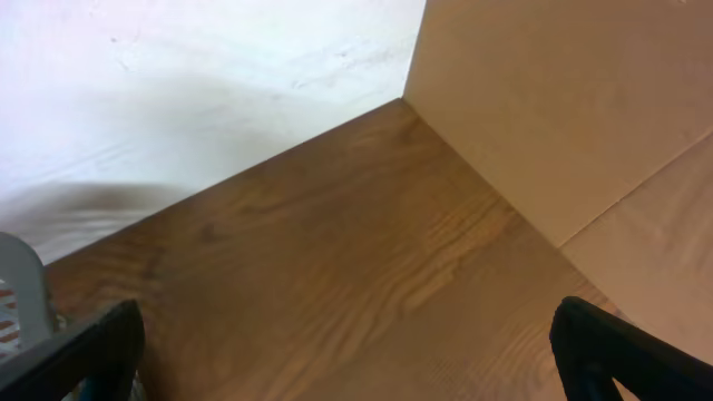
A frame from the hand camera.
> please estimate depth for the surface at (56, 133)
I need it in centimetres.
39.8 centimetres.
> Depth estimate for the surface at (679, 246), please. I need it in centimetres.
43.4 centimetres.
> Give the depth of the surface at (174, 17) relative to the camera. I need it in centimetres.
38.1 centimetres.
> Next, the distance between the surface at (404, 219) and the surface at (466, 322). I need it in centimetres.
18.4 centimetres.
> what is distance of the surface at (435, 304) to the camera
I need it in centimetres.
53.7 centimetres.
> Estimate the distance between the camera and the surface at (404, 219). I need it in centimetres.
60.9 centimetres.
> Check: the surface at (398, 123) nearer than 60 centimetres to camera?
No.
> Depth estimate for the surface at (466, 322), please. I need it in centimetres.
52.5 centimetres.
